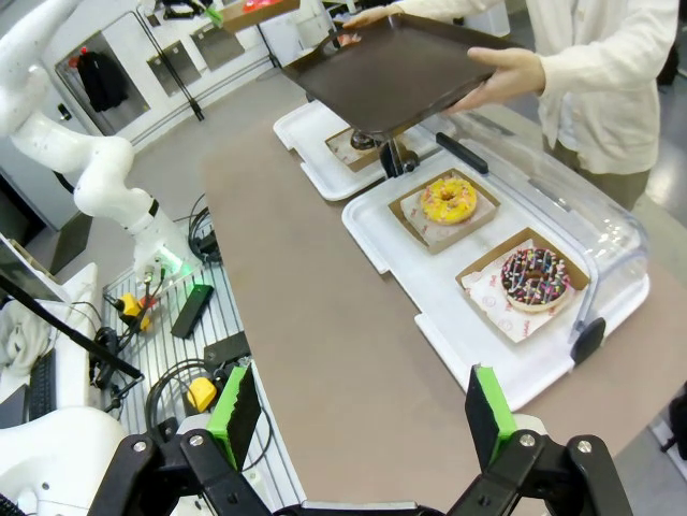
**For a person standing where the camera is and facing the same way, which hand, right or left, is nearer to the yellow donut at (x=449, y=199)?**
Right.

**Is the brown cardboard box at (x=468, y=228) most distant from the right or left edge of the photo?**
Left.

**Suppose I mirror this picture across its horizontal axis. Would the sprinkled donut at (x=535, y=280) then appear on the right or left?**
Right.

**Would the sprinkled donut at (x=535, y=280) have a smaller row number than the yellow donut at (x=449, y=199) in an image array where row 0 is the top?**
No.

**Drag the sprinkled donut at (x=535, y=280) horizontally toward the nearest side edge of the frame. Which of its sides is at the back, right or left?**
Left.

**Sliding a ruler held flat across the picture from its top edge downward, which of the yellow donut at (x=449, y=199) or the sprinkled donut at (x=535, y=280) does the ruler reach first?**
The yellow donut.

